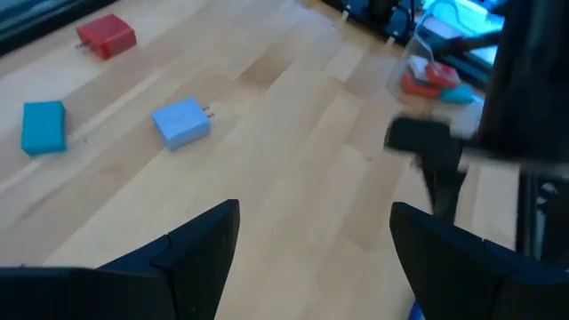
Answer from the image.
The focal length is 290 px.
1. Give me the range from the camera to the teal block seen at <44, 114>. Roughly is fine.
323 millimetres
2. I'm curious how wide the red block seen at <105, 35> is. Roughly is fine.
63 millimetres
3. I'm about to grab the light blue rectangular block seen at <180, 119>. How wide is it? Roughly is fine.
57 millimetres
